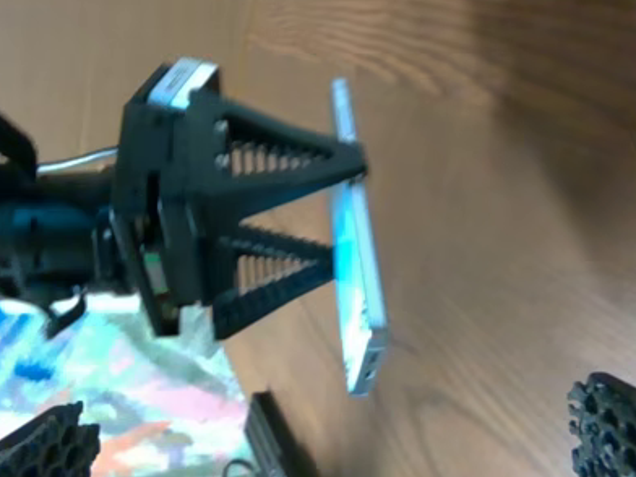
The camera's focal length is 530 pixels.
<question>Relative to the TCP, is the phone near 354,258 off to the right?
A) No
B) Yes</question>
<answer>B)</answer>
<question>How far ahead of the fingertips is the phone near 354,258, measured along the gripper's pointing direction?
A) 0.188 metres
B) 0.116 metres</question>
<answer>B)</answer>
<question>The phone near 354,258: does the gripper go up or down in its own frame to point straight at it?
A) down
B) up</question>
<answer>A)</answer>
